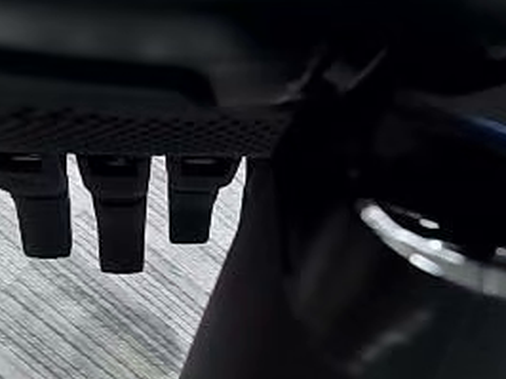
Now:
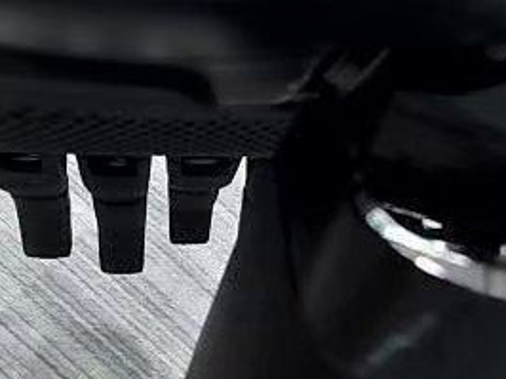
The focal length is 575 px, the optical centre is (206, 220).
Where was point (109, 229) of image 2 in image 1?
on the gripper
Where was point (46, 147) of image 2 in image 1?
on the gripper
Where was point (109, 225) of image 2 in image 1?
on the gripper
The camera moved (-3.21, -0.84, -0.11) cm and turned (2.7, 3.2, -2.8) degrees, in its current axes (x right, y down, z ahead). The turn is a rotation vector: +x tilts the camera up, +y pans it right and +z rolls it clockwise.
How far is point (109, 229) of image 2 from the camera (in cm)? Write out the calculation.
Same point in image 1: it moves with the camera, so can't triangulate
Estimated depth ≈ 15.9 cm
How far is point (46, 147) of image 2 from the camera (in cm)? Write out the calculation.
Same point in image 1: it moves with the camera, so can't triangulate
Estimated depth ≈ 8.3 cm
